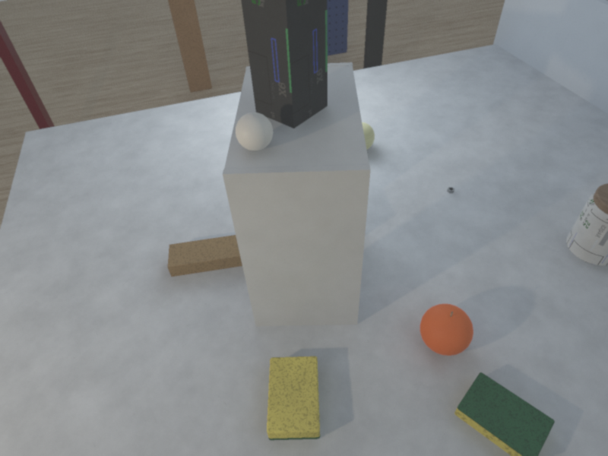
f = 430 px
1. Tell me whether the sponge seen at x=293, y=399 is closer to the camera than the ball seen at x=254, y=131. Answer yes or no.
no
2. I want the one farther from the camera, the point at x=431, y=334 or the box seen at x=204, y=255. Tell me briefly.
The box seen at x=204, y=255, it's more distant.
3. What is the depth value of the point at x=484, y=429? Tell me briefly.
Around 553 mm.
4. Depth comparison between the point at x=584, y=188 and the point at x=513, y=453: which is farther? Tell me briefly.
The farther one is the point at x=584, y=188.
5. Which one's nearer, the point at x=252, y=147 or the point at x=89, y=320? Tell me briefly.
The point at x=252, y=147, I think.
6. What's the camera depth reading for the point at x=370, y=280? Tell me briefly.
Around 749 mm.
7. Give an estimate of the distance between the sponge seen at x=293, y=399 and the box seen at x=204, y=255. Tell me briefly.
Roughly 309 mm in a straight line.
